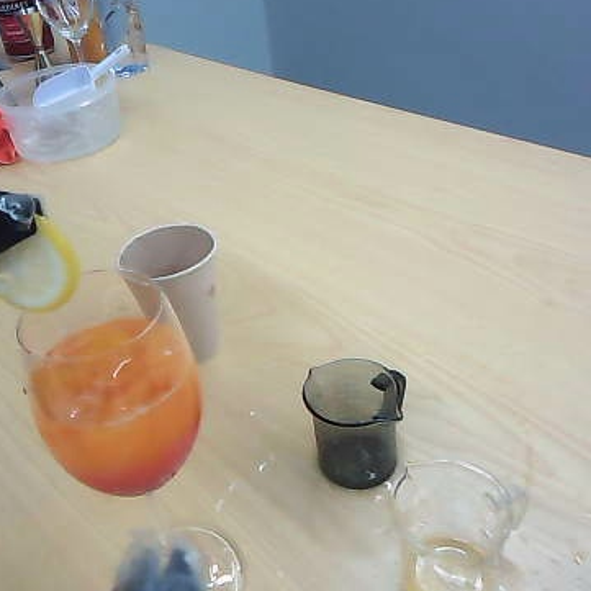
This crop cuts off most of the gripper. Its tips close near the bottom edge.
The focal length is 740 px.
**Question:** How much approach distance remains between the fingertips and the lemon slice in inches? No need to be exact. Just the number.
**Answer:** 8

**Question:** Does the lemon slice appear on the right-hand side relative to the gripper?
**Answer:** Nope

